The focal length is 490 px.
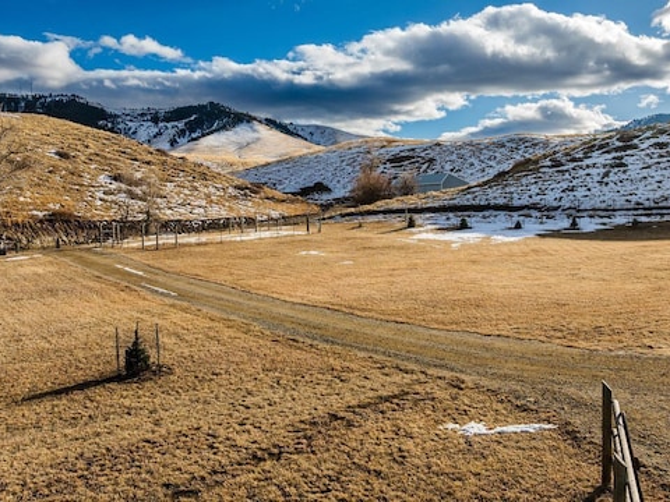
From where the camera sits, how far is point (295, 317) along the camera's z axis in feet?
78.0

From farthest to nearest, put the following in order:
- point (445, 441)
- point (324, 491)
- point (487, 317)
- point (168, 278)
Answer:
point (168, 278), point (487, 317), point (445, 441), point (324, 491)

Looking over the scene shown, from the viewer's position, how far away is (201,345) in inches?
786

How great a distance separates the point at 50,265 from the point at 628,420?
4563 cm

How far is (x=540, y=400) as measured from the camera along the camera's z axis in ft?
43.8

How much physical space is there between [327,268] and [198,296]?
11.6m

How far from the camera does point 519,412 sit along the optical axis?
505 inches

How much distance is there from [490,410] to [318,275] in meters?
23.0

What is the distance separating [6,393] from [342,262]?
27807mm

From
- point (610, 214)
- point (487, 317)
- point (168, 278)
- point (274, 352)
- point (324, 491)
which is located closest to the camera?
point (324, 491)

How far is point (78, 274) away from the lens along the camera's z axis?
38704 mm

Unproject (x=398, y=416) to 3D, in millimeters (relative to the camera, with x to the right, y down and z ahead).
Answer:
(1701, 4415, 12915)

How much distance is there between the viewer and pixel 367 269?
37169mm

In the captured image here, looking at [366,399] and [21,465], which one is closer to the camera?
[21,465]

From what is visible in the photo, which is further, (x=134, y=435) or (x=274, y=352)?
(x=274, y=352)

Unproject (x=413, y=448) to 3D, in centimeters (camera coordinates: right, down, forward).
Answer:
(184, 460, 1126)

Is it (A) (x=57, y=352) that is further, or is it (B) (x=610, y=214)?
(B) (x=610, y=214)

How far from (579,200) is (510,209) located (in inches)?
432

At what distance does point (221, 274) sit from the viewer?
122 feet

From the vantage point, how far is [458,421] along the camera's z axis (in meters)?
12.5

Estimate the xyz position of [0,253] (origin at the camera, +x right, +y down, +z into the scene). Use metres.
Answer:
(-39.21, 0.26, 57.97)

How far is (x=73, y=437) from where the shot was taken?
12629 millimetres

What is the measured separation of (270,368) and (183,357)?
148 inches
